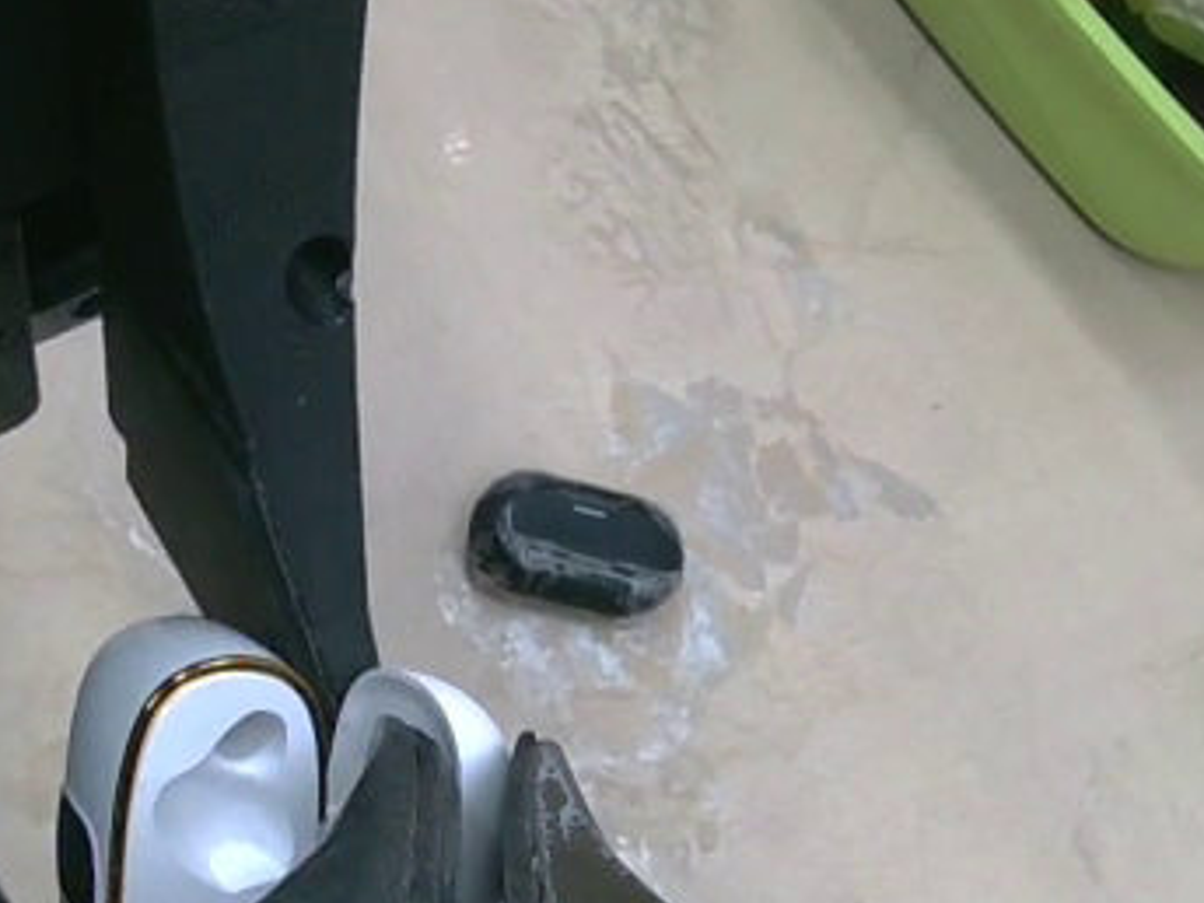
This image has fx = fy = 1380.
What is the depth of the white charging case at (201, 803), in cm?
15.1
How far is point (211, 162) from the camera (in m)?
0.116
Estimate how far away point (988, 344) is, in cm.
48.3
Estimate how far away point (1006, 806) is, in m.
0.442
